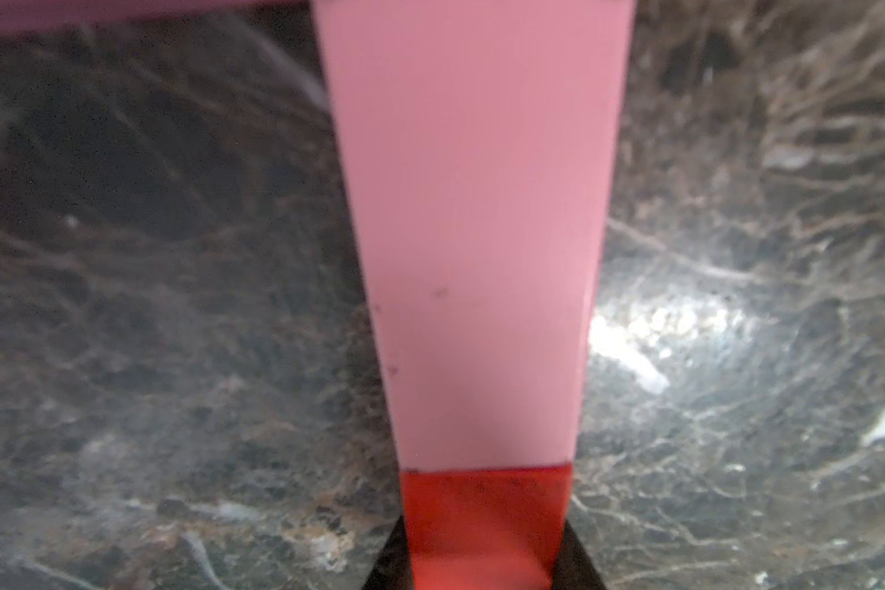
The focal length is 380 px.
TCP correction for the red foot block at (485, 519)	0.001 m right and 0.026 m up
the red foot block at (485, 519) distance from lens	0.069 m
